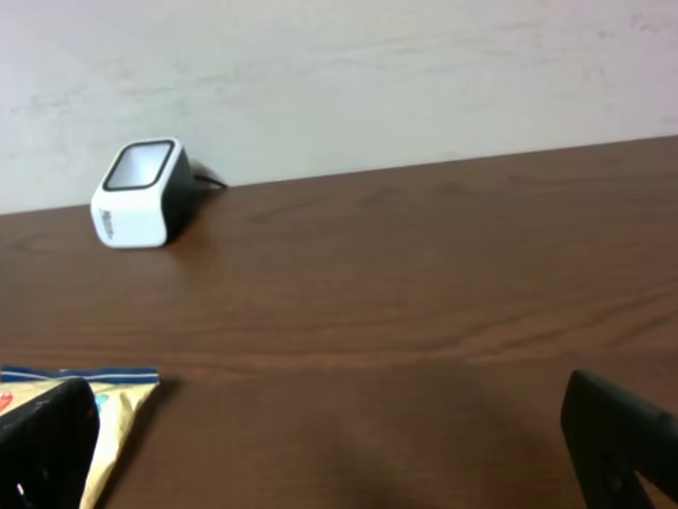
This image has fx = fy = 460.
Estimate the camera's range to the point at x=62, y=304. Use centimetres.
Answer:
42.8 centimetres.
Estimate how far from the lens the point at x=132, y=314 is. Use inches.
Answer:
15.8 inches.
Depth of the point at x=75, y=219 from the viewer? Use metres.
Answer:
0.590 metres.
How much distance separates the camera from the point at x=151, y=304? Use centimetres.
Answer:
41.3 centimetres.
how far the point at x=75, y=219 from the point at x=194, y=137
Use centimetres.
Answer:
19.3 centimetres.
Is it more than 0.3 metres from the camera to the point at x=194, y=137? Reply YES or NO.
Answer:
YES.
